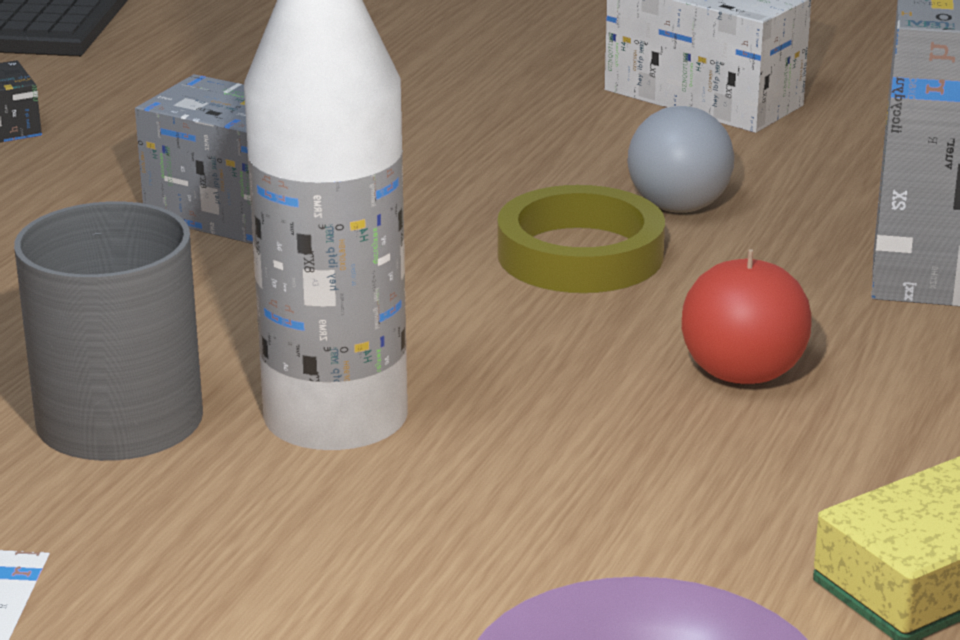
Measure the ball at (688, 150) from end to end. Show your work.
True size ≈ 6.5 cm
Endpoints: (643, 196), (718, 121)
Size in pixels = √((718 − 643)² + (196 − 121)²) = 106 px
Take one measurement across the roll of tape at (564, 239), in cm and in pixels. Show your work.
True size ≈ 9.8 cm
Endpoints: (497, 239), (663, 239)
Size in pixels = 663 − 497 = 166 px
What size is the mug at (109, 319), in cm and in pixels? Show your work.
True size ≈ 13.5 cm
Endpoints: (98, 202), (123, 459)
Size in pixels = √((123 − 98)² + (459 − 202)²) = 258 px
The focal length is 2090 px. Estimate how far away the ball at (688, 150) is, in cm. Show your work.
Distance = focal length × true size ÷ size in pixels = 2090 × 6.5 ÷ 106 = 128.2 cm
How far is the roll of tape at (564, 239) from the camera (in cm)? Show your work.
Distance = focal length × true size ÷ size in pixels = 2090 × 9.8 ÷ 166 = 123.4 cm
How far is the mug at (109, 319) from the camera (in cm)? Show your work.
Distance = focal length × true size ÷ size in pixels = 2090 × 13.5 ÷ 258 = 109.4 cm
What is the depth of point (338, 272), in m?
1.022
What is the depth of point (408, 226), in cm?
130.3
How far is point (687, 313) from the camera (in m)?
1.113
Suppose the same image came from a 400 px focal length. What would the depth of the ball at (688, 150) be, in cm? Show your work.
Distance = focal length × true size ÷ size in pixels = 400 × 6.5 ÷ 106 = 24.5 cm
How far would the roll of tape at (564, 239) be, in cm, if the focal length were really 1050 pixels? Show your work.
Distance = focal length × true size ÷ size in pixels = 1050 × 9.8 ÷ 166 = 62.0 cm
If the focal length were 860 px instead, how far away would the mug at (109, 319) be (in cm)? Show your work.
Distance = focal length × true size ÷ size in pixels = 860 × 13.5 ÷ 258 = 45.0 cm
